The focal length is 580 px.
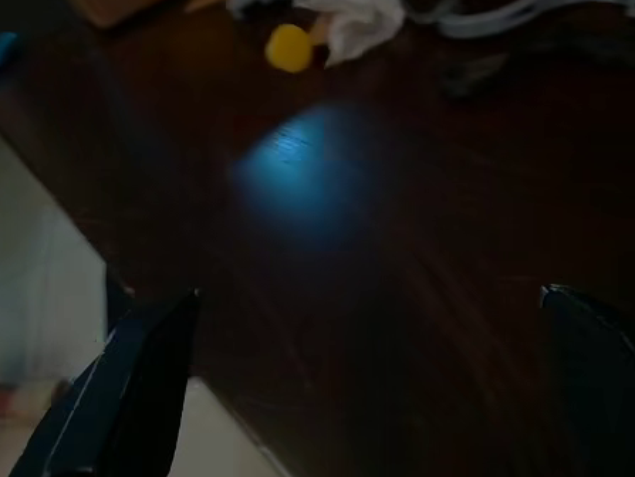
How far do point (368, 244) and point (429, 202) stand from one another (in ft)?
0.114

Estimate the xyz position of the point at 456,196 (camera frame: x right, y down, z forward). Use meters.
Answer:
(0.062, -0.019, 0.251)

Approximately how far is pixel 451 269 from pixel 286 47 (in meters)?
0.228

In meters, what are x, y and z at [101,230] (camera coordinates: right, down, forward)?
(-0.125, -0.005, 0.329)

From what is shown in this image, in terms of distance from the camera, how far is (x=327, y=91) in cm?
35.9

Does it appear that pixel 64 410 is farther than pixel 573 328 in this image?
No

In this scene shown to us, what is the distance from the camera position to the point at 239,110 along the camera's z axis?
384 mm

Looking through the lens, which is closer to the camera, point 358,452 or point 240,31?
point 358,452

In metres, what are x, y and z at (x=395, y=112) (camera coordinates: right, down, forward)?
(0.044, -0.071, 0.316)

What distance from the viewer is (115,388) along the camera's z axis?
7.6 centimetres

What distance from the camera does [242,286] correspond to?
10.07 inches

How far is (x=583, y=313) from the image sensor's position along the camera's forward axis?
94 mm

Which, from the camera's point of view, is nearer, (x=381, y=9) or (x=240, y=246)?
(x=240, y=246)

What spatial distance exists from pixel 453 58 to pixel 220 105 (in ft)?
0.537

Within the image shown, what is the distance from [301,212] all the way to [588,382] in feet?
0.656

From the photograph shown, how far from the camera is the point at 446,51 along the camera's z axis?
34.0cm

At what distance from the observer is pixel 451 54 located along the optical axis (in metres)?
0.336

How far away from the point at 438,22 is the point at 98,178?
24.6 centimetres

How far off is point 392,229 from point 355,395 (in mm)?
82

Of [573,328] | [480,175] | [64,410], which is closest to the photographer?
[64,410]

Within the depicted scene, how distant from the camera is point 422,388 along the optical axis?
0.617 feet

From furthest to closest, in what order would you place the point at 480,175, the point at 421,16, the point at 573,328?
the point at 421,16 > the point at 480,175 > the point at 573,328

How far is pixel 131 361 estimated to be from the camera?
0.266 ft
